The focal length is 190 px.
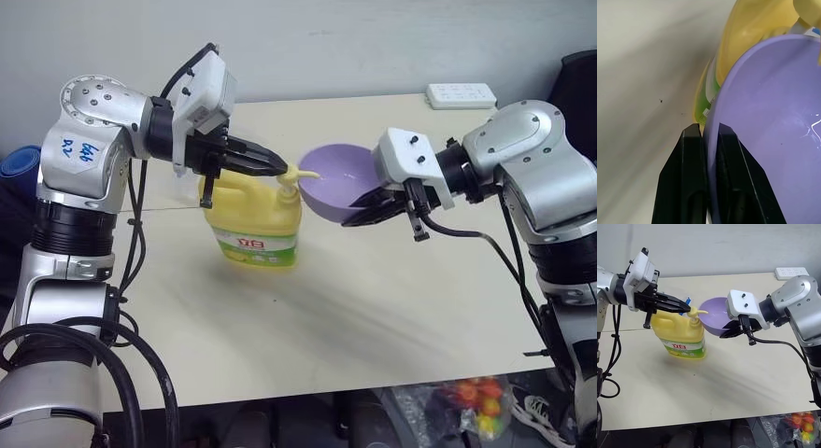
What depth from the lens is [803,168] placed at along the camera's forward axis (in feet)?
0.465

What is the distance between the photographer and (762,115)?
0.442ft

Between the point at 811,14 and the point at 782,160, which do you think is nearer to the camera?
the point at 811,14

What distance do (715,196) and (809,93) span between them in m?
0.109

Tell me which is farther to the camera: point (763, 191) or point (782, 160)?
point (782, 160)

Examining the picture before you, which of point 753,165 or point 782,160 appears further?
point 782,160

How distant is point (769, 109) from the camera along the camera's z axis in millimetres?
137

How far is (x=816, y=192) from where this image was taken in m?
0.141

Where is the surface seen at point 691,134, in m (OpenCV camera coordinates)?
(-0.007, 0.009, 0.075)

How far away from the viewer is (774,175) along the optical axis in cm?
13.3

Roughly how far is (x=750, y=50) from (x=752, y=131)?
6.0 cm

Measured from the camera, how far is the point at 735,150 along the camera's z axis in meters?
0.070

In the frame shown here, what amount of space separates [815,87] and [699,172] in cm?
11.5

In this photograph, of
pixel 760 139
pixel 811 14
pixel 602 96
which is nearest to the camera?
pixel 811 14

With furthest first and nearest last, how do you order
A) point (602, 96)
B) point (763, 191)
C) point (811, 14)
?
point (602, 96), point (811, 14), point (763, 191)

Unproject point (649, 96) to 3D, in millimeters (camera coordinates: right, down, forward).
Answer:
(-90, -25, 289)

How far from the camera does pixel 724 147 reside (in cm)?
7.0

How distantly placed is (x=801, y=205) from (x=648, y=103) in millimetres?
228

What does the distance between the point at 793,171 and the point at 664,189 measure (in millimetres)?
109

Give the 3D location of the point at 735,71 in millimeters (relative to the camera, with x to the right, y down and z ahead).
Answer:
(11, -17, 82)

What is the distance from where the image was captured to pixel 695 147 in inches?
2.72

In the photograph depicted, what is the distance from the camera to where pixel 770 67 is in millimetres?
116

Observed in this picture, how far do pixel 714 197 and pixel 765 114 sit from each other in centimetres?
8.3
